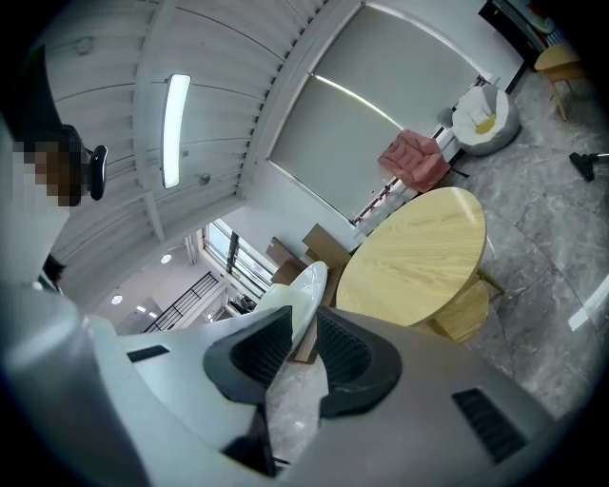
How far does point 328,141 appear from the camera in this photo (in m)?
1.995

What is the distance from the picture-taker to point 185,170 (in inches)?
60.76

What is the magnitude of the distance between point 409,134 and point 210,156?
276.5 cm

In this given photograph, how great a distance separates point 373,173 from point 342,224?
1.000m

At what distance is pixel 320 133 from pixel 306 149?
1.158 ft

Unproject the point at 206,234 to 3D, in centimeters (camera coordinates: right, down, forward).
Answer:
(-452.7, -21.3, 594.8)

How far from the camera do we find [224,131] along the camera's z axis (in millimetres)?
1643

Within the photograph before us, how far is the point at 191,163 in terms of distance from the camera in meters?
1.560

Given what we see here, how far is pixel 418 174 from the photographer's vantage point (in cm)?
122.0

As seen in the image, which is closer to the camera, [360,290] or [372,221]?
[360,290]

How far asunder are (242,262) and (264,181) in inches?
155.53

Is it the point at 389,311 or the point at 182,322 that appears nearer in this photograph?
the point at 389,311

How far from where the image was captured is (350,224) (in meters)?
2.468

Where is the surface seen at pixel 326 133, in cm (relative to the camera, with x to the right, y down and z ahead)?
(34.7, -164.4, 194.1)

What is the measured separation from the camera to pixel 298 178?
101.93 inches

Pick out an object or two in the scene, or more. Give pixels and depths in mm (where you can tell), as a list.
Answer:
- pink chair (416, 157): 1377 mm
- large pale blind (381, 124): 1544 mm
- long light (174, 129)

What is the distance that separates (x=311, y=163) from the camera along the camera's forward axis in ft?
7.612

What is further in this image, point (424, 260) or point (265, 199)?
point (265, 199)
